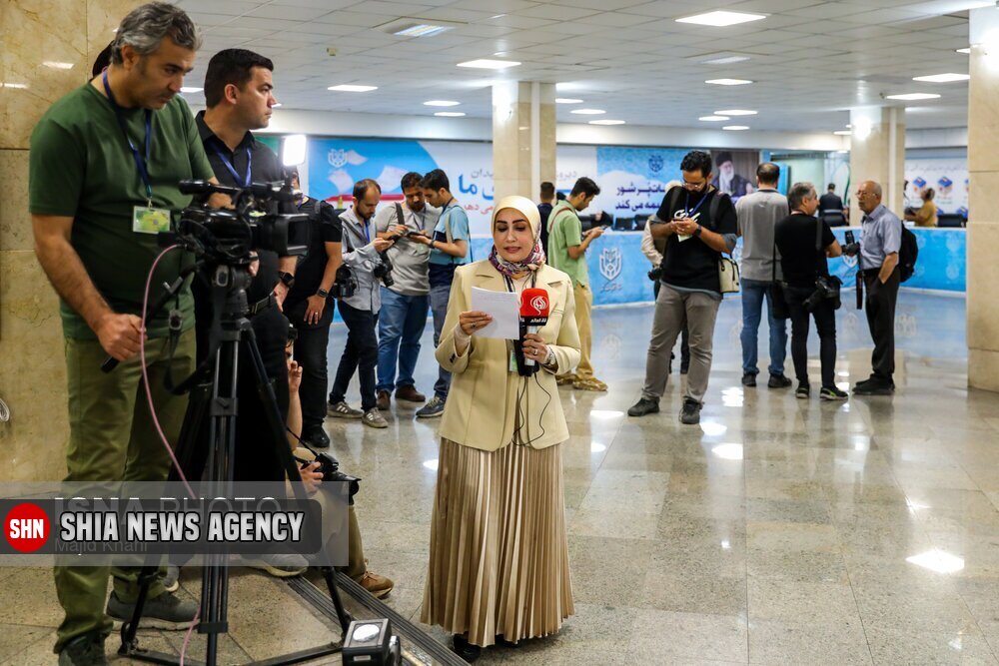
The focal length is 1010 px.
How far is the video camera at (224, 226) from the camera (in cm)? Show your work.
Opposite edges: (158, 234), (307, 240)
Physical span ≈ 37.4 cm
Span in pixels = √((307 - 158)² + (240 - 234)²) = 149 px
Distance = focal length · physical span / span in pixels = 1010 · 37.4 / 149 = 253.5 cm
